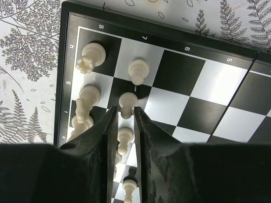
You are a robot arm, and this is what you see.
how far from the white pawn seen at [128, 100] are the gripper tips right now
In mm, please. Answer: 11
